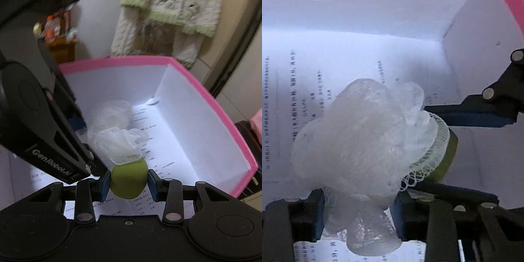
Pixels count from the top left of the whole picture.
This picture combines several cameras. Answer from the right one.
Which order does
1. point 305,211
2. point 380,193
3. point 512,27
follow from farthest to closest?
point 512,27 → point 380,193 → point 305,211

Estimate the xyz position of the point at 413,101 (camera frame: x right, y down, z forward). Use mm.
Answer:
(10, -13, 130)

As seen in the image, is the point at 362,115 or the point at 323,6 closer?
the point at 362,115

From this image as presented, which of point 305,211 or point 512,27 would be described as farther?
point 512,27

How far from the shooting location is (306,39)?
8.69 inches

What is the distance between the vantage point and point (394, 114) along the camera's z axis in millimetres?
124

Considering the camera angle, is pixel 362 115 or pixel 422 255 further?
pixel 422 255

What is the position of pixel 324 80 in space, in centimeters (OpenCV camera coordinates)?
(-5.3, -4.0, 21.4)

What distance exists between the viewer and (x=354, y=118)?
12.5 centimetres

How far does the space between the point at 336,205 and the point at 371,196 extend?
0.054 feet

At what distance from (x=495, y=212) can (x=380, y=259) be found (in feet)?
0.36

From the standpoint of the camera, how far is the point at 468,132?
241mm

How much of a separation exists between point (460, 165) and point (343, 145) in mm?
132

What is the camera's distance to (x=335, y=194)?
0.12 meters

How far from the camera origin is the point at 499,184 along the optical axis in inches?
8.13

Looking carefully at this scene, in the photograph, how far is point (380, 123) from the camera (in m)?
0.12

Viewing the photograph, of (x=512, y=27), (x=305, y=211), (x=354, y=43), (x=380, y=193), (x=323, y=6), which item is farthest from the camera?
(x=354, y=43)

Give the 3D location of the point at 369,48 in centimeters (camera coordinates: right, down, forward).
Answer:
(-1.9, -7.2, 24.0)

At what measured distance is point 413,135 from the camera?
0.405 feet

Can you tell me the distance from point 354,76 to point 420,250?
143 mm

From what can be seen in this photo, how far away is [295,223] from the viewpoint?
0.311ft

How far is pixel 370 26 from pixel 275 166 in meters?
0.14

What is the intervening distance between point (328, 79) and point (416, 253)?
0.480 feet
